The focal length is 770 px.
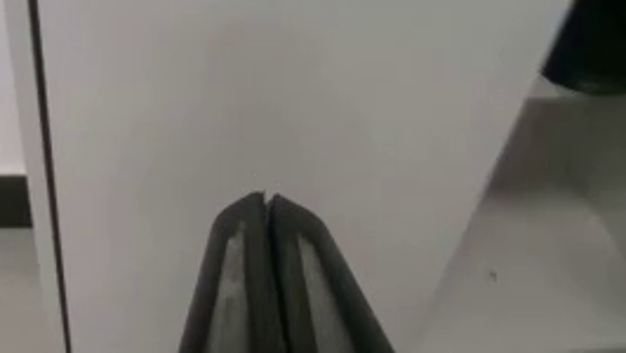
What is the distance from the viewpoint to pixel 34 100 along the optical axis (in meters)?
0.262

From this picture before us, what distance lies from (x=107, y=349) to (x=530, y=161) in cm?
39.5

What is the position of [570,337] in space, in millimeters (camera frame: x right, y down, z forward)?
(168, 107, 527)

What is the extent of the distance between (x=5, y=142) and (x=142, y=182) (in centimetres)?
33.1

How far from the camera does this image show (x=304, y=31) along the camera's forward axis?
11.30 inches

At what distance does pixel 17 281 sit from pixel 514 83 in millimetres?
425

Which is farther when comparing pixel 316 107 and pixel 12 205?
pixel 12 205

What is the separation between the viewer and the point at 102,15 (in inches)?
9.96

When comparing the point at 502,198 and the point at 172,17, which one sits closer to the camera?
the point at 172,17

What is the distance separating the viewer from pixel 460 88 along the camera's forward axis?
0.331 metres

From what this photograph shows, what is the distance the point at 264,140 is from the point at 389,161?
0.063m

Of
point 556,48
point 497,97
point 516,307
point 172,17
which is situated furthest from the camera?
point 516,307

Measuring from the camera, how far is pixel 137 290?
347 millimetres

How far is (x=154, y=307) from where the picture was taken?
36.0cm

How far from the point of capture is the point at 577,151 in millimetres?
643

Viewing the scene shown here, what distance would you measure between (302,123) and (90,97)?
87mm

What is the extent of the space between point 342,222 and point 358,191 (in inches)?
0.73

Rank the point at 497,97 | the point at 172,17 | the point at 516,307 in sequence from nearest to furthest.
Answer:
the point at 172,17
the point at 497,97
the point at 516,307

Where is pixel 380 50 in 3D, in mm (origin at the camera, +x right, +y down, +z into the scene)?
(24, -47, 304)

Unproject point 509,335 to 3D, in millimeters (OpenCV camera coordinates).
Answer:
(127, 105, 519)

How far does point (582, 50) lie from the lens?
1.415ft

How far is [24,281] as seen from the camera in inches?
23.44
